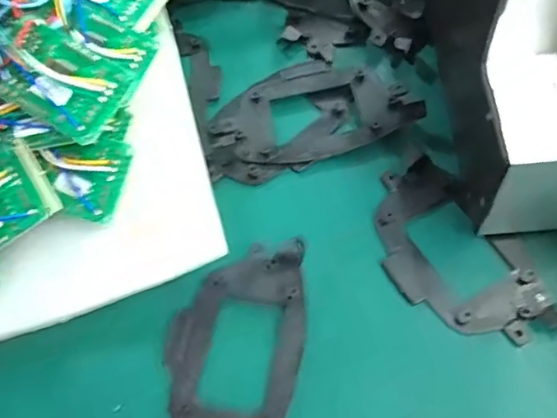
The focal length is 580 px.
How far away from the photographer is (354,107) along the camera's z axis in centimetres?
36.2

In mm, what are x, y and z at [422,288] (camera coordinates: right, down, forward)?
(77, 42, 305)

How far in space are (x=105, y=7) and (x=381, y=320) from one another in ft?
0.829

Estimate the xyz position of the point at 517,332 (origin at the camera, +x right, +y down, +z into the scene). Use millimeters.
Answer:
(121, 62, 289)

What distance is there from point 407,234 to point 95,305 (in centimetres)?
17.4

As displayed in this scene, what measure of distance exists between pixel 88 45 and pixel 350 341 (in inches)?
8.85

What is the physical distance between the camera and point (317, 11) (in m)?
0.409

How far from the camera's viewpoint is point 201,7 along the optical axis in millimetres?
420

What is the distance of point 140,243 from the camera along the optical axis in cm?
31.1

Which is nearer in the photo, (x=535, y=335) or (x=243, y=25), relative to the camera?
(x=535, y=335)

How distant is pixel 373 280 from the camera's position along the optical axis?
0.308 meters

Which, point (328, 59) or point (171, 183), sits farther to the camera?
point (328, 59)

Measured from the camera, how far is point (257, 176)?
347 mm

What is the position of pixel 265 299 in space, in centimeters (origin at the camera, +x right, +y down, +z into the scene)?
(-0.7, 4.8, 30.9)

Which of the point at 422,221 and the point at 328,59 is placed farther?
the point at 328,59

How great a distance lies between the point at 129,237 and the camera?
0.313 metres

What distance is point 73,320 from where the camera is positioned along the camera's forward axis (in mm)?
315

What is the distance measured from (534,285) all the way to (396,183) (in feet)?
0.305

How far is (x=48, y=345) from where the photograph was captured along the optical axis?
312 mm

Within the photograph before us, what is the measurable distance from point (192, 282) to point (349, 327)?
0.290ft

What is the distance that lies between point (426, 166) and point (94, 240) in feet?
0.636

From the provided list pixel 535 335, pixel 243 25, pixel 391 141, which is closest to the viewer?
pixel 535 335

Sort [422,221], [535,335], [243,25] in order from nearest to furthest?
[535,335], [422,221], [243,25]
